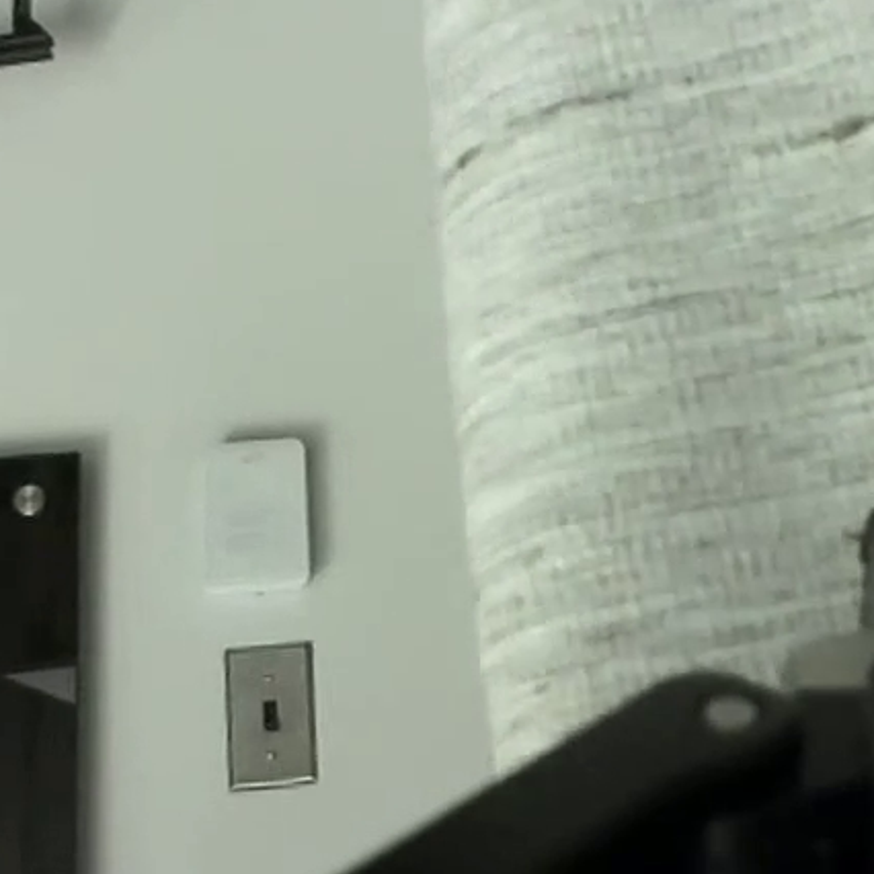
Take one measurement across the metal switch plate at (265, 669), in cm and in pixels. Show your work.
True size ≈ 11.4 cm
Edges: (266, 647), (274, 786)
Size in pixels = √((274 − 266)² + (786 − 647)²) = 139 px
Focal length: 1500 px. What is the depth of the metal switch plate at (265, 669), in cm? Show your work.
Distance from the camera = focal length × true size ÷ size in pixels = 1500 × 11.4 ÷ 139 = 123.0 cm
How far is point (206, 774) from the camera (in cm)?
122.3
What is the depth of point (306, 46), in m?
1.43
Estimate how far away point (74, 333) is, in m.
1.34
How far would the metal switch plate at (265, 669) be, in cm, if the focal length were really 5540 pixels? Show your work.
Distance from the camera = focal length × true size ÷ size in pixels = 5540 × 11.4 ÷ 139 = 454.4 cm
